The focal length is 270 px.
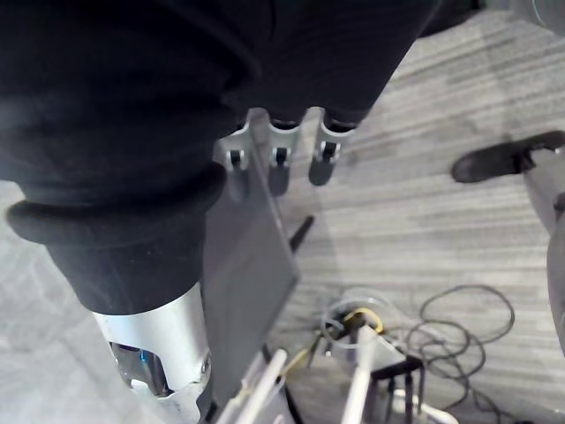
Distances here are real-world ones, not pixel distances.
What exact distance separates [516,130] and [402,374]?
81.8cm

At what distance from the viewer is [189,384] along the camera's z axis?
80mm

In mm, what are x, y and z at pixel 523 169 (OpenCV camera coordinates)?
(462, -99, 487)

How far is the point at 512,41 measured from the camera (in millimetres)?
430

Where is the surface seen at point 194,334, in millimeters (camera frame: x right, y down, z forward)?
(-23, 31, 74)

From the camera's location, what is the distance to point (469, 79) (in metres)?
0.48

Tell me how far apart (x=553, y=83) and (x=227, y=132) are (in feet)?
2.11

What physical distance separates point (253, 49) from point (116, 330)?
75 mm

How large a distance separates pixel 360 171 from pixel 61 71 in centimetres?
67.4

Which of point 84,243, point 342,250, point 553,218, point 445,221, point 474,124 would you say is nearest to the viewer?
point 84,243

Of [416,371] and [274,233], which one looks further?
[416,371]

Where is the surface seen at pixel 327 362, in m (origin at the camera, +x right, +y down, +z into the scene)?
(0.205, 0.562, 1.057)

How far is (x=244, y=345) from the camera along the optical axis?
0.43 metres

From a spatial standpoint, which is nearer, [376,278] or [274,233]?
[274,233]

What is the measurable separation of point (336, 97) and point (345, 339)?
38.47 inches

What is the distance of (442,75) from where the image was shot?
49.5 centimetres

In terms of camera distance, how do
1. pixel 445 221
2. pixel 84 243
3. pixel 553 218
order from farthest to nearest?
1. pixel 445 221
2. pixel 553 218
3. pixel 84 243

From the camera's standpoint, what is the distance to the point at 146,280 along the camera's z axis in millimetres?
54

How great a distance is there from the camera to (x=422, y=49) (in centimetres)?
48.8

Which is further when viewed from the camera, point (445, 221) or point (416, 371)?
point (416, 371)

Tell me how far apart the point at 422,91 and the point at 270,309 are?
1.706ft

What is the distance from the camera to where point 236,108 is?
0.06 meters

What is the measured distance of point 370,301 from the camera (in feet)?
2.75
